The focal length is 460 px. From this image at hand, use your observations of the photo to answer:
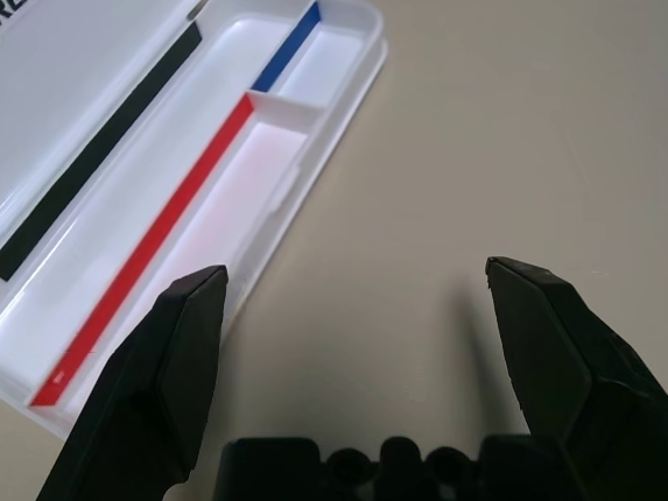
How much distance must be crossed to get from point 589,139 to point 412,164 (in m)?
0.06

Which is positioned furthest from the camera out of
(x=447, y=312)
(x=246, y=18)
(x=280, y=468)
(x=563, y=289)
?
(x=246, y=18)

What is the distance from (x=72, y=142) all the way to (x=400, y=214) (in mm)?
136

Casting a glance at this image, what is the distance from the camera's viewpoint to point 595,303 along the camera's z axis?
12.9 centimetres

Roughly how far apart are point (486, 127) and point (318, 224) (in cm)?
7.1

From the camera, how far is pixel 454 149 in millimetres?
168

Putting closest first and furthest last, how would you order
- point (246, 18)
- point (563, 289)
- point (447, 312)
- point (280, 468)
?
point (280, 468), point (563, 289), point (447, 312), point (246, 18)

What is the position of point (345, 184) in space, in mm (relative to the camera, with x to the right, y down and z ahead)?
(4, -24, 168)

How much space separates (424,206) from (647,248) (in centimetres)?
6.6

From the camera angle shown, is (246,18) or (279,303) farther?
(246,18)

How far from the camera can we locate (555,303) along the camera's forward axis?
0.302 ft

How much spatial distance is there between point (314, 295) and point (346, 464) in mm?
89

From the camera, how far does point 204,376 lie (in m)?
0.10

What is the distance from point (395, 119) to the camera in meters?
0.18

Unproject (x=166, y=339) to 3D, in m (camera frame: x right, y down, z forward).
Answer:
(-0.031, 0.017, 0.084)

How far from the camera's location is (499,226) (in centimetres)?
15.2

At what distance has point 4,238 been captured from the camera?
167 mm

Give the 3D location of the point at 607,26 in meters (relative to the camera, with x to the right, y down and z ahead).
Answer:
(0.107, -0.087, 0.184)

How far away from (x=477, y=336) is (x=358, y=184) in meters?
0.07

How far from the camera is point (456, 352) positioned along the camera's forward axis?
0.445 ft

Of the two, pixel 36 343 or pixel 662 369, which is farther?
pixel 36 343

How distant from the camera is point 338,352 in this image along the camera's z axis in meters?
0.14
